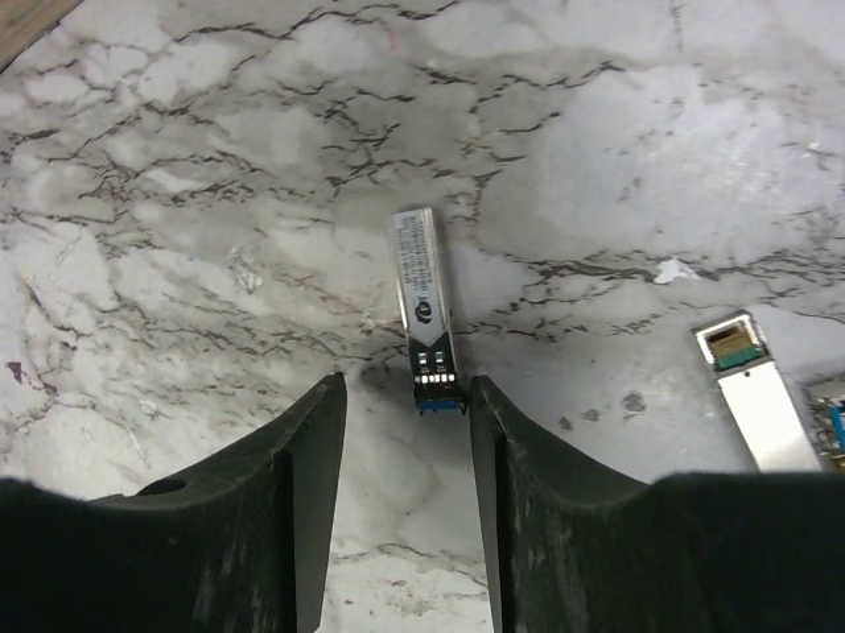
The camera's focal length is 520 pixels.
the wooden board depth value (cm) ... 15
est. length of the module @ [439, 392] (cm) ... 6
